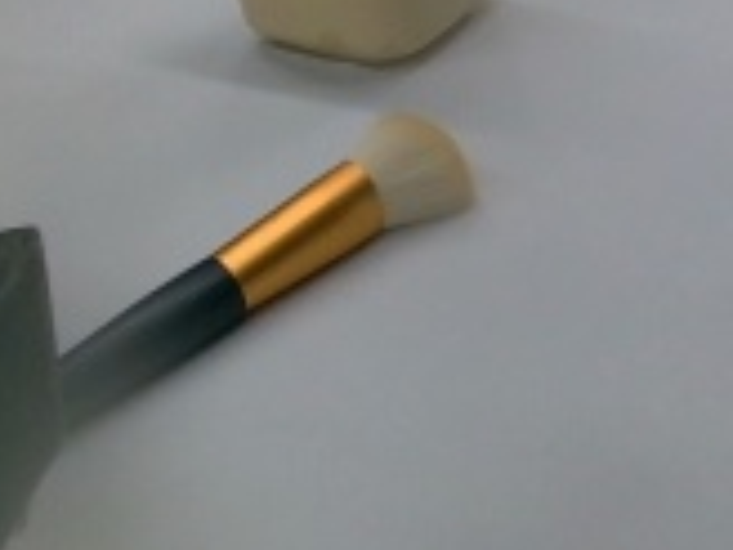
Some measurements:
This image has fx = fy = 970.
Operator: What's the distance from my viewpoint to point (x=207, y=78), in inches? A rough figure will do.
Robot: 14 inches
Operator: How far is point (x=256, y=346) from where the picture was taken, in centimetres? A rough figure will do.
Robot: 25 centimetres
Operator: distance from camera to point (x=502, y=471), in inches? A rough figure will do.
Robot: 8 inches
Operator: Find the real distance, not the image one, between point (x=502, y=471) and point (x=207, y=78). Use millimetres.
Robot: 215 millimetres
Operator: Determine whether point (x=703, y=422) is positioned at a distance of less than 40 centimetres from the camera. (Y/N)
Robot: Y
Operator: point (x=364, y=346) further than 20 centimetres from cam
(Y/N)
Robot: Y
